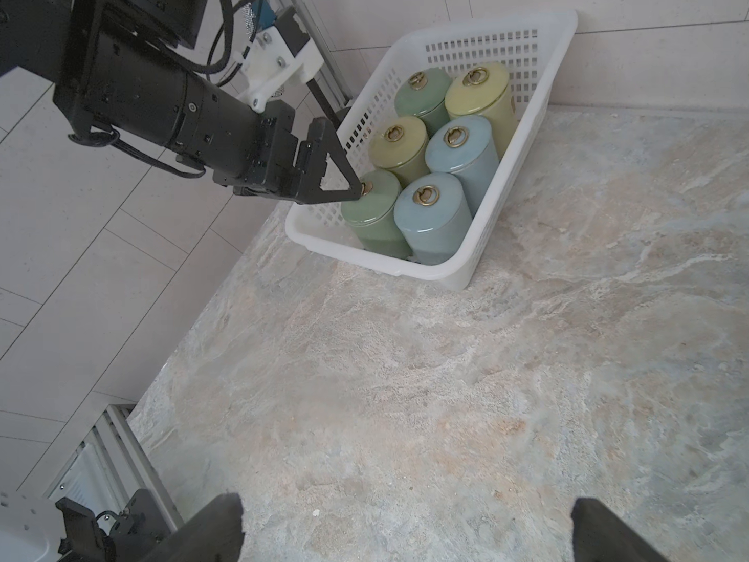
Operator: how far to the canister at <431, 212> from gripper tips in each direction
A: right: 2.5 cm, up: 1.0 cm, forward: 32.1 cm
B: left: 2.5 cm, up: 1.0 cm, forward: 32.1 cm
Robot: A: right: 2.5 cm, up: 1.0 cm, forward: 32.1 cm
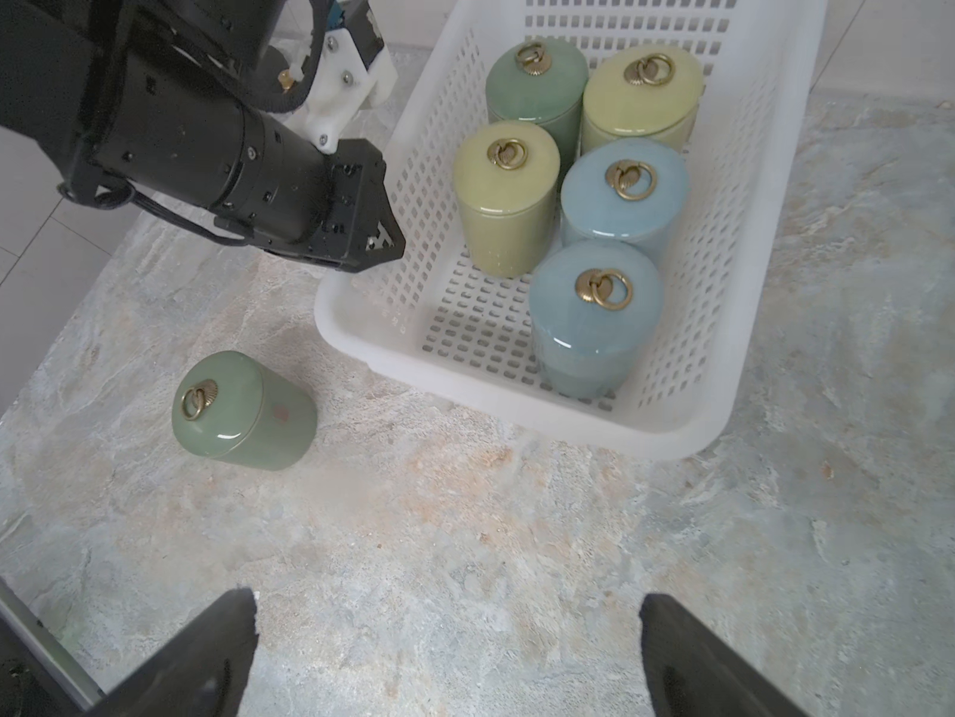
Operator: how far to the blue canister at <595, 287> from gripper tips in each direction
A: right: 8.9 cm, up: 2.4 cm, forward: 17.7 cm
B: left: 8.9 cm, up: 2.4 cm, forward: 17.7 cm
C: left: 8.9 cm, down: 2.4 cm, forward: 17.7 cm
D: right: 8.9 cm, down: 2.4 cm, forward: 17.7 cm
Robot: A: right: 8.9 cm, up: 2.4 cm, forward: 17.7 cm
